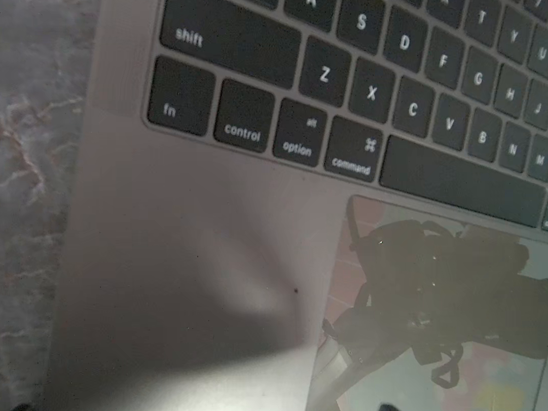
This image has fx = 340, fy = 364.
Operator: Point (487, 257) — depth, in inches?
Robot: 6.4 inches.
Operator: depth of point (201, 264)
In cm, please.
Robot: 10.0 centimetres.
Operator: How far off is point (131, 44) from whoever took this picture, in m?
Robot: 0.087 metres.
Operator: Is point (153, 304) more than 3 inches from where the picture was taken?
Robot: Yep.
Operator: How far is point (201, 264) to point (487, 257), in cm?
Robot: 12.5 centimetres.
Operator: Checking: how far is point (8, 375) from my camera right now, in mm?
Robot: 76 millimetres.
